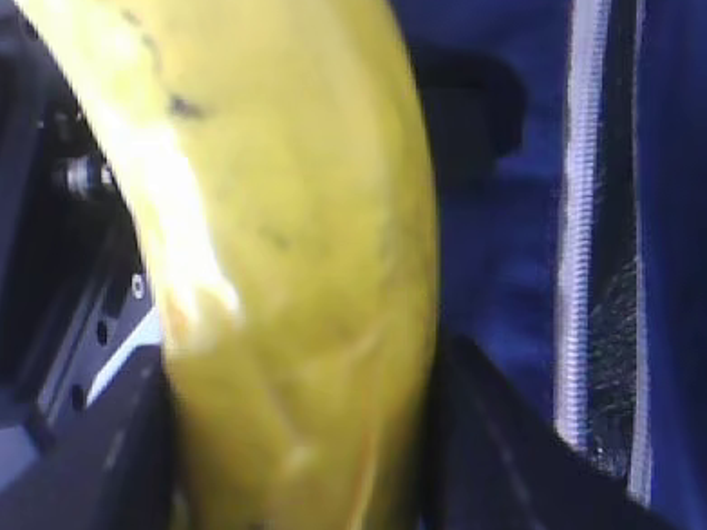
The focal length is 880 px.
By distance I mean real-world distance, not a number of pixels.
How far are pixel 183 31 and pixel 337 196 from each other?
22 millimetres

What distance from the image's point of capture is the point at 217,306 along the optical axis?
93mm

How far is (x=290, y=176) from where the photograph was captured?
89 mm

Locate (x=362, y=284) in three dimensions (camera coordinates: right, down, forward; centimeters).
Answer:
(0.1, 0.2, 9.4)

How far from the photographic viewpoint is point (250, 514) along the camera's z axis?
101 millimetres

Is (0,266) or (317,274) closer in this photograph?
(317,274)

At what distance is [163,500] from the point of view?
0.11 m

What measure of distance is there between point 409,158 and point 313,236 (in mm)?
13

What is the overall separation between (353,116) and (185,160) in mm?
17

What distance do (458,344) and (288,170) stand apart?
3.8cm

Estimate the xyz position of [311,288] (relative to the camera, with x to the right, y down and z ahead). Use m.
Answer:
(-0.004, 0.002, 0.093)

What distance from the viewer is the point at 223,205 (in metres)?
0.09

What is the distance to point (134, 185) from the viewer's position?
3.65 inches

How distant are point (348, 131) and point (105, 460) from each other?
0.132 feet

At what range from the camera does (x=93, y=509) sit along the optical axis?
7.9 cm

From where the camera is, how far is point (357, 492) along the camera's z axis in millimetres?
100

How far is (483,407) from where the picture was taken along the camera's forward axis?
9.7 centimetres

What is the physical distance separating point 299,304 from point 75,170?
0.312 ft

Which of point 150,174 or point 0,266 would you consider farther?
point 0,266

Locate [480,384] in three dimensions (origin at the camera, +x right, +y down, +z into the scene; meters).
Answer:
(0.014, 0.013, 0.103)

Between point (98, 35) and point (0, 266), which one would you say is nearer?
point (98, 35)
